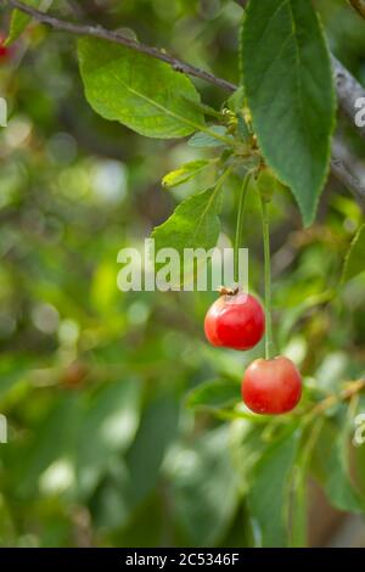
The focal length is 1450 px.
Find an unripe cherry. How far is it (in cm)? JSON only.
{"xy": [235, 321], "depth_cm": 45.2}
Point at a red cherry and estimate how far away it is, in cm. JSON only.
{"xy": [271, 386], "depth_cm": 44.2}
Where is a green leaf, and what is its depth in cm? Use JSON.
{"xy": [138, 90], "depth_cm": 44.9}
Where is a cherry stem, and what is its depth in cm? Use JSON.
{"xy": [268, 281], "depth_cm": 44.5}
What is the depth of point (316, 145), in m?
0.401
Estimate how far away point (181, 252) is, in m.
0.451
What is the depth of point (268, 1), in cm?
41.5
